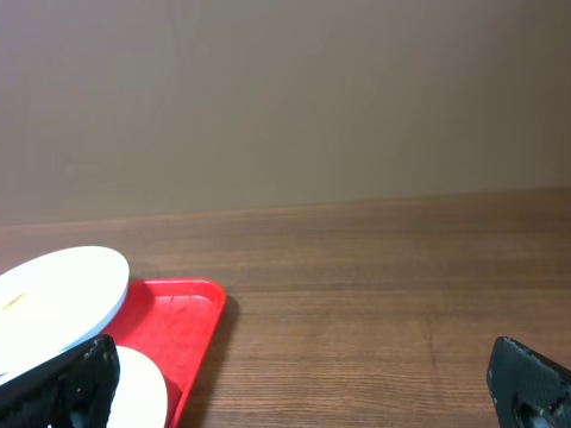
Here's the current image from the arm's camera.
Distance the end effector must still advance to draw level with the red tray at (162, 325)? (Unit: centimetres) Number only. 23.5
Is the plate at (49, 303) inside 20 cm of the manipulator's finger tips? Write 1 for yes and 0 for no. 0
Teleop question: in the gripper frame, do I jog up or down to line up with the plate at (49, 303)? down
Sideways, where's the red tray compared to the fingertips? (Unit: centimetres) 14.5 left
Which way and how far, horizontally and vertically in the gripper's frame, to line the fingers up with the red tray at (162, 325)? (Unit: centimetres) 14.5 left, 19.5 down
